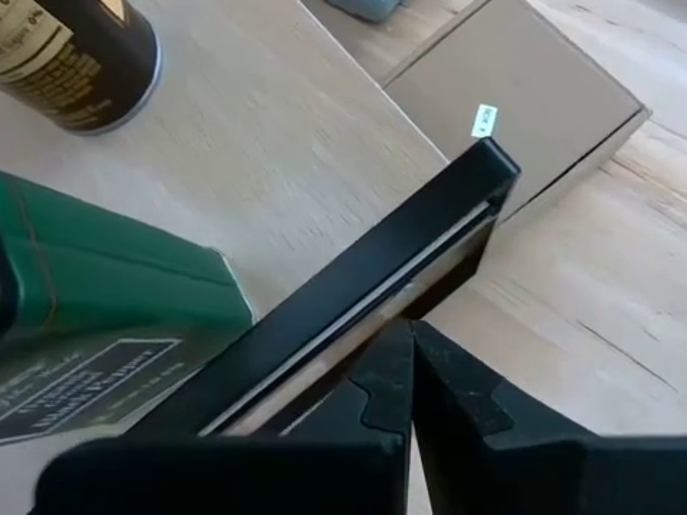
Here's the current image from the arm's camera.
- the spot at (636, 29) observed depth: 27 centimeters
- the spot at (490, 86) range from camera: 23 centimeters
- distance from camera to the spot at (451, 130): 23 centimeters
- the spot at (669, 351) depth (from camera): 24 centimeters
